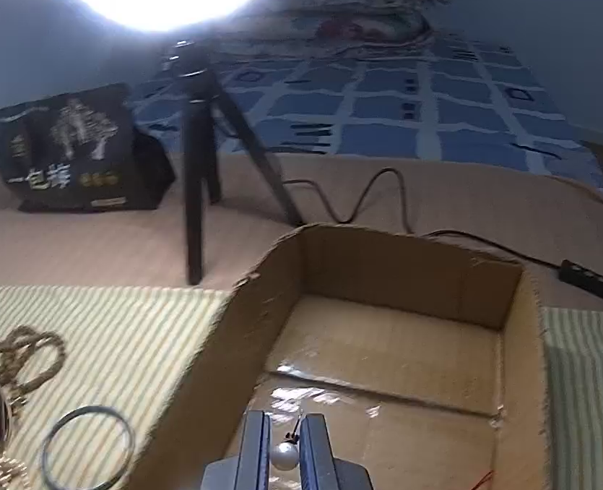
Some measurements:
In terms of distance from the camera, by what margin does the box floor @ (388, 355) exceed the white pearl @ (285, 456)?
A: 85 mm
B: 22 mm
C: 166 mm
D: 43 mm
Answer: C
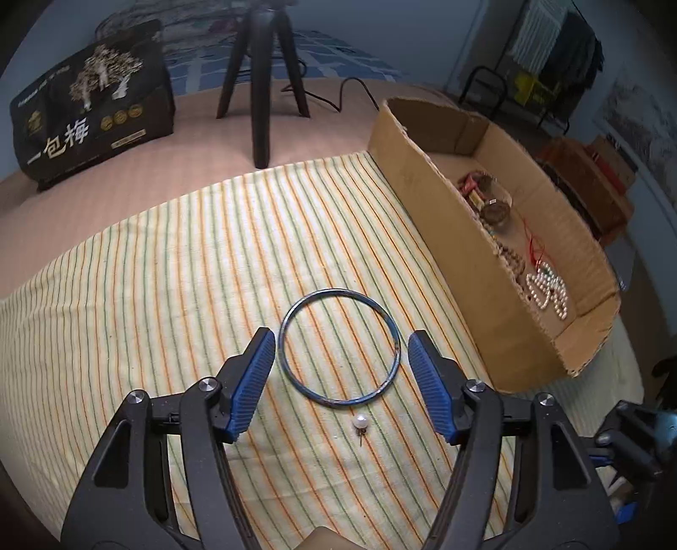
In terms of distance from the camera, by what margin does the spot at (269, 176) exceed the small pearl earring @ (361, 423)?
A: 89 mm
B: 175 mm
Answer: A
